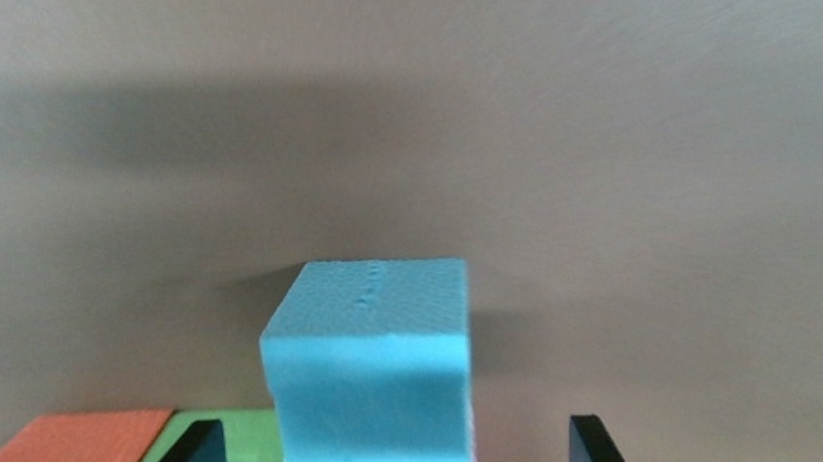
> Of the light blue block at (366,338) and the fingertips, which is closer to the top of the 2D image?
the light blue block at (366,338)
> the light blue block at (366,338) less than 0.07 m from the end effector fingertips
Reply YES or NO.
YES
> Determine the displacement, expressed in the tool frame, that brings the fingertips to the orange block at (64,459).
0.128 m to the left; 0.038 m down; 0.048 m forward
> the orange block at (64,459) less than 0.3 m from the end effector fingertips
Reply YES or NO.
YES
